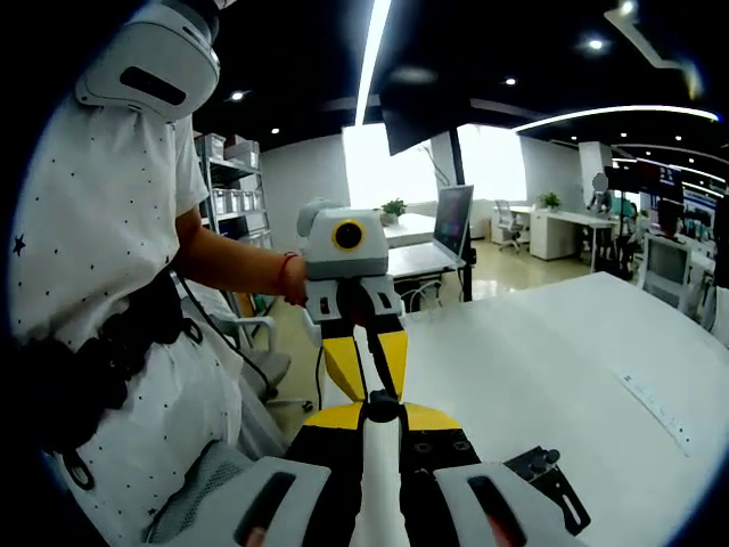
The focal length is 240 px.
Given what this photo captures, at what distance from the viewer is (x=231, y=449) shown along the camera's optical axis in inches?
7.32

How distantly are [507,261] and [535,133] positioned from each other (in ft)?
11.515

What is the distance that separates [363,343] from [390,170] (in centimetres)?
410.2

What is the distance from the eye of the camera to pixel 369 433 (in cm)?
33.4

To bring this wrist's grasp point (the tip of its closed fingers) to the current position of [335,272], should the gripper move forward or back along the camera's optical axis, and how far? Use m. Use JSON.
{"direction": "forward", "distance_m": 0.097}

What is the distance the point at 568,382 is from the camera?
0.329 metres

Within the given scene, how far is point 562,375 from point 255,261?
22.74 inches

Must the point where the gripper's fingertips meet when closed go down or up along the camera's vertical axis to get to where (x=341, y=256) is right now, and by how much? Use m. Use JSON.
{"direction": "up", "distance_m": 0.092}

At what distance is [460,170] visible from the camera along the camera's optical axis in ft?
2.509

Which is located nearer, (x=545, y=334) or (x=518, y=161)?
(x=545, y=334)

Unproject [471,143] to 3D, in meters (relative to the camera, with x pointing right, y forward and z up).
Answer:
(1.870, 3.886, 2.915)

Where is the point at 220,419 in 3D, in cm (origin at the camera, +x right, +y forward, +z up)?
(-17.0, 19.5, -14.1)

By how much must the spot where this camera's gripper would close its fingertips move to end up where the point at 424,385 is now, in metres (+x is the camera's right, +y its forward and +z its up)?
(0.085, 0.294, -0.116)

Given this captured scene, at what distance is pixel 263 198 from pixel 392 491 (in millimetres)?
3280

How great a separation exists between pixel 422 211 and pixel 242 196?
3145 millimetres

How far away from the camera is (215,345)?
0.259 meters

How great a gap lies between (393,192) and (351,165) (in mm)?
903

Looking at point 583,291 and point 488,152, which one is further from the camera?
point 488,152

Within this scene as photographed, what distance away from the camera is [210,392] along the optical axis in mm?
196

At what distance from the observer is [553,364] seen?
1.271 feet

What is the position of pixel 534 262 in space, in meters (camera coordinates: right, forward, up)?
(2.392, 3.084, 0.417)

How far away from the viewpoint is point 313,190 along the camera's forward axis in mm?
3940

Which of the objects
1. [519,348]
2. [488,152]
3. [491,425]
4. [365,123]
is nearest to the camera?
[491,425]

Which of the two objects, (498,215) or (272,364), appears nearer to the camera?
(272,364)

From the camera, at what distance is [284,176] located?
12.449ft

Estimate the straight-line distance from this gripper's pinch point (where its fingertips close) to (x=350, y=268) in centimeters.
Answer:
13.0

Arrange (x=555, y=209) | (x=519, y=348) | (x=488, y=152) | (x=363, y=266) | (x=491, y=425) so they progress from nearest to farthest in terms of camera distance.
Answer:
(x=363, y=266)
(x=491, y=425)
(x=519, y=348)
(x=555, y=209)
(x=488, y=152)
